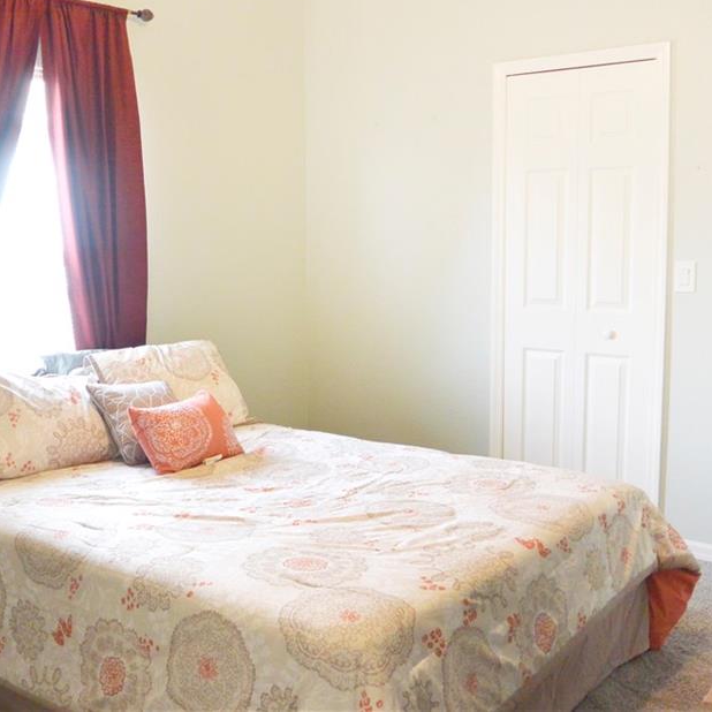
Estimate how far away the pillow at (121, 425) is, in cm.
346.1
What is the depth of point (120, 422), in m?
3.39
